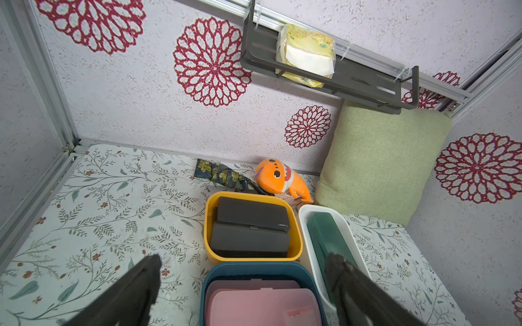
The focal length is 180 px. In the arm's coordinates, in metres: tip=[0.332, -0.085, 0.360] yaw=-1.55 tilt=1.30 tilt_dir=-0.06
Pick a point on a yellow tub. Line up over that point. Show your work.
Yellow tub: at (207, 225)
Spot straight below the gripper: below the picture
Gap right in the picture ≈ -0.003 m
Gap up in the picture ≈ 0.181 m
Picture right, in the arm's axes = (cos(yaw), sin(yaw)) = (cos(-1.55), sin(-1.55)) = (0.021, -1.000)
Picture up, in the arm's axes = (-sin(yaw), cos(yaw)) = (1.000, 0.021)
Move = gap right × picture right + gap up × picture up = -0.003 × (0.021, -1.000) + 0.181 × (1.000, 0.021) = (0.181, 0.007) m
New position = tip + move = (0.332, -0.085) + (0.181, 0.007) = (0.513, -0.078) m
Distance to move = √(0.181² + 0.007²) = 0.181 m
Lined up already (within 0.02 m)? 0.181 ≥ 0.02, so no
